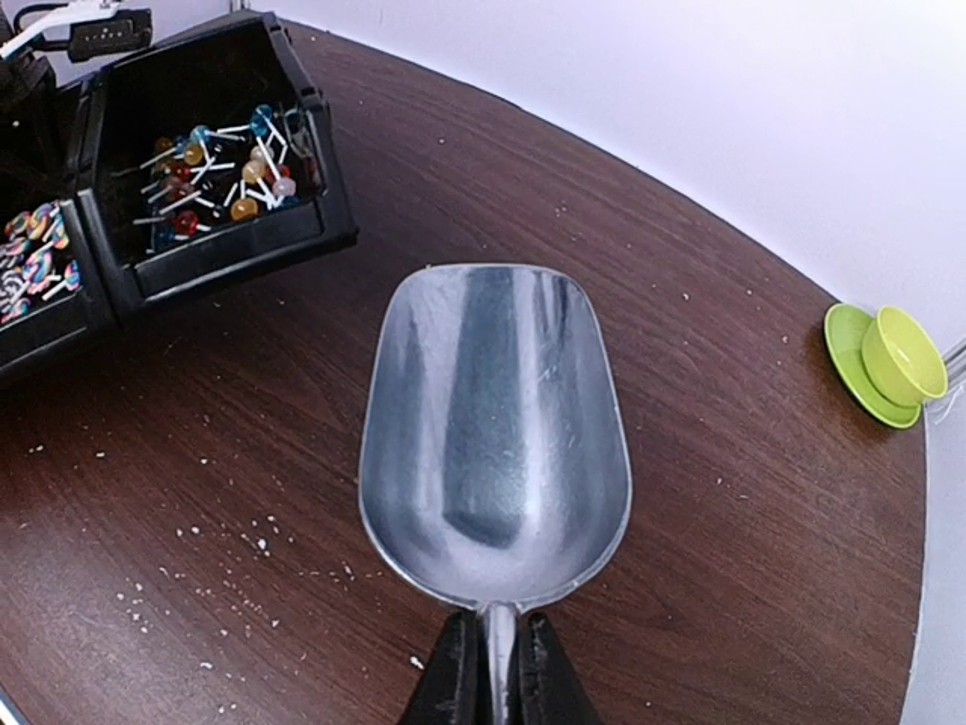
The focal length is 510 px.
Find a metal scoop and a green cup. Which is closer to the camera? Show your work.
Metal scoop: at (494, 468), depth ≈ 12.9 cm
Green cup: at (894, 363), depth ≈ 37.6 cm
Depths: 12.9 < 37.6
Closer to the camera: metal scoop
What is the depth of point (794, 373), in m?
0.41
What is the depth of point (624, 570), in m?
0.28
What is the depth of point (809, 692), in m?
0.25
